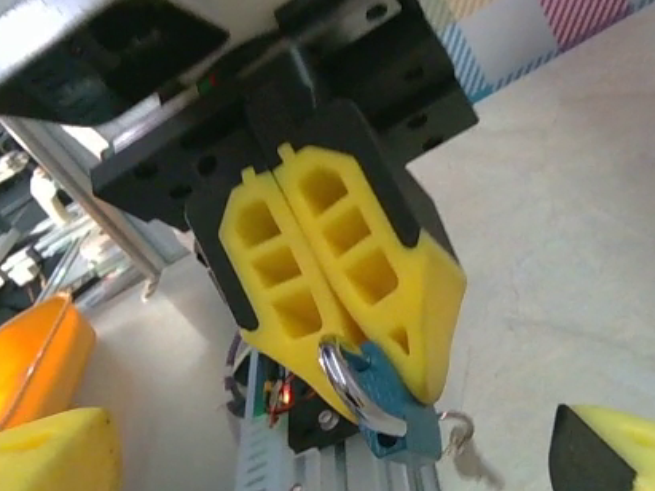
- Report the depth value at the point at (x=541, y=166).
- 0.527 m
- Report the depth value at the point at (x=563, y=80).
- 0.609 m
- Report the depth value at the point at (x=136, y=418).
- 0.584 m
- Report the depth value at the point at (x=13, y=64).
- 0.106 m
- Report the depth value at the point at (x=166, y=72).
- 0.136 m
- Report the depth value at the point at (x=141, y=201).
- 0.181 m
